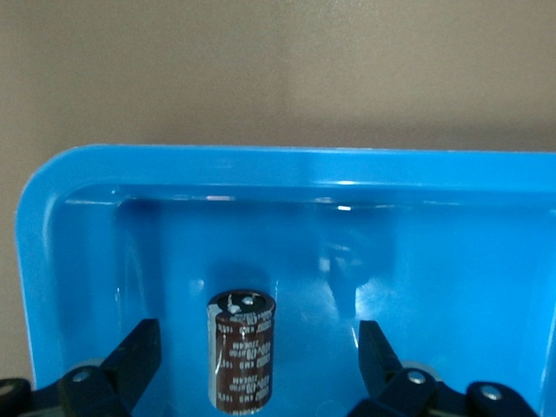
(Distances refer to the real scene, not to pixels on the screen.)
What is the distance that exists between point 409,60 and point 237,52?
0.245 feet

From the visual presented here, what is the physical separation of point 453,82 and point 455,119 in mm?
16

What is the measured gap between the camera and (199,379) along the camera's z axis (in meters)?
0.173

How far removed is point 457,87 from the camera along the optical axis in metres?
0.147

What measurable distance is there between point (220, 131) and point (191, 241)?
52 millimetres

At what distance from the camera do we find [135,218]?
156 millimetres

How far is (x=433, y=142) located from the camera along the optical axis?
15.1 cm

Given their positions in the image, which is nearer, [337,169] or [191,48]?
[337,169]

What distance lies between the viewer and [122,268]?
0.160 meters

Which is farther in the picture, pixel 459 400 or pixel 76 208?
pixel 76 208

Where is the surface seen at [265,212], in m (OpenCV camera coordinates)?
(-0.007, 0.000, 0.155)

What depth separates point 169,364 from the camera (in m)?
0.172

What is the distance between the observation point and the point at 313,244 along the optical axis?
158 mm

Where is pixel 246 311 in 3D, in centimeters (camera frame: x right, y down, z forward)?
(-1.5, 4.2, 14.2)

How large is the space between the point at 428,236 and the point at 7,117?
0.201 meters

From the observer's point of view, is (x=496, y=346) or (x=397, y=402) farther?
(x=496, y=346)

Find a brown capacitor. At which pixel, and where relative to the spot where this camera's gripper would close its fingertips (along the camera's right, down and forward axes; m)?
[244, 366], offset (-0.005, 0.002, -0.024)

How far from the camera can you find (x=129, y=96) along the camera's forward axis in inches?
5.87
